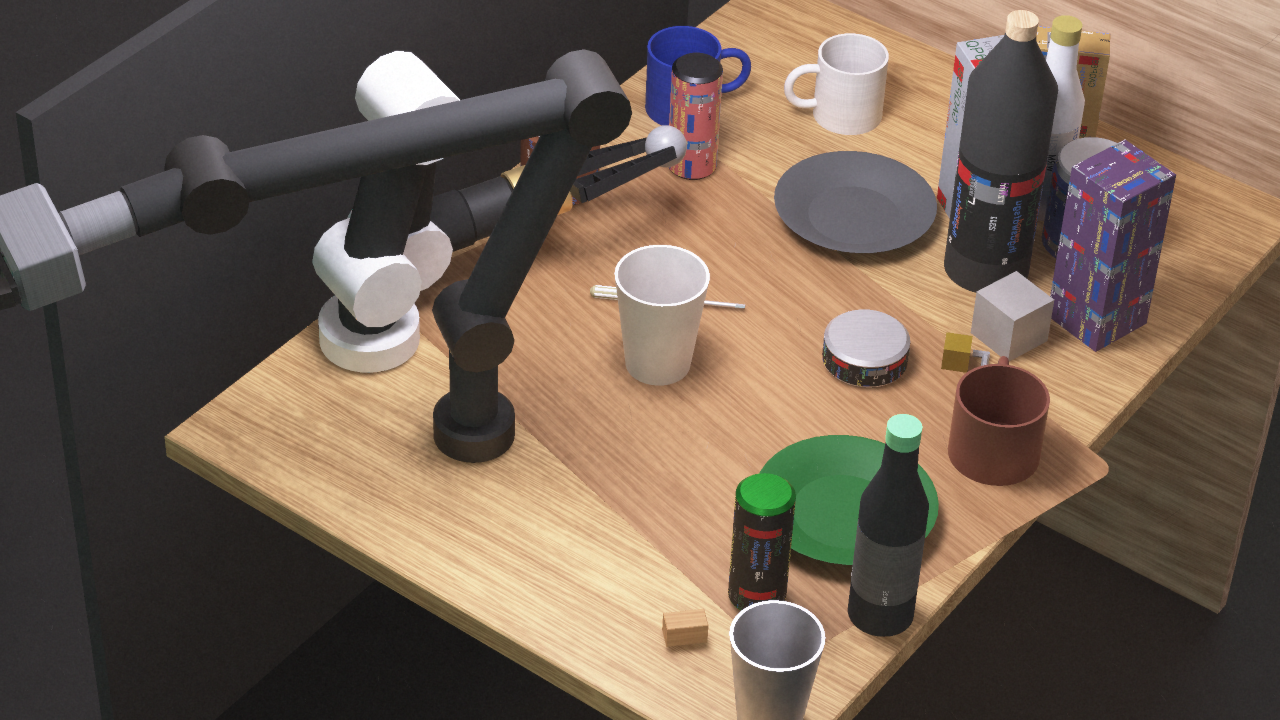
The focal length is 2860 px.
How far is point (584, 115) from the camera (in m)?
2.483
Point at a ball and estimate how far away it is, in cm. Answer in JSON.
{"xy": [665, 141], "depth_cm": 289.1}
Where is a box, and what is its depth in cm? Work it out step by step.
Pixel: (1110, 244)
Edges: (1089, 346), (1129, 142)
Size in the image = √((1129 - 1089)² + (346 - 142)²) = 208 px
Actual size ≈ 21.1 cm
Distance from the camera = focal length · actual size / size in the image = 2860 · 21.1 / 208 = 290.1 cm
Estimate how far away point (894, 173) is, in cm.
303.6
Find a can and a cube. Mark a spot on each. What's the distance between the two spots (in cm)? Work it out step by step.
Can: at (866, 348), depth ≈ 279.8 cm
Cube: at (1012, 316), depth ≈ 281.1 cm
Difference across the image ≈ 14.8 cm
Depth difference = 281.1 - 279.8 = 1.3 cm
Distance = √(difference across the image² + depth difference²) = √(14.8² + 1.3²) = 14.9 cm
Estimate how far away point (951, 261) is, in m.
2.923
